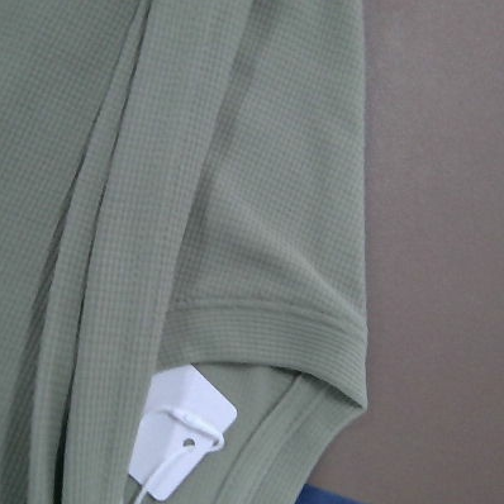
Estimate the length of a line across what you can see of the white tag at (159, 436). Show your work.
Physical span: about 3.9 cm
Opposite edges: (129, 472), (208, 382)
Span in pixels = sqrt((208 - 129)^2 + (472 - 382)^2) = 120 px
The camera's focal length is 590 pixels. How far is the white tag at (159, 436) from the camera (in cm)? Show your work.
Distance from the camera = focal length * physical span / span in pixels = 590 * 3.9 / 120 = 19.2 cm
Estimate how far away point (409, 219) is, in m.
0.215
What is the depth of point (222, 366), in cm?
20.1
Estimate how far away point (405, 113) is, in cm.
21.9
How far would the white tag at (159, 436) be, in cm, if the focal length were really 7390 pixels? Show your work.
Distance from the camera = focal length * physical span / span in pixels = 7390 * 3.9 / 120 = 240.2 cm
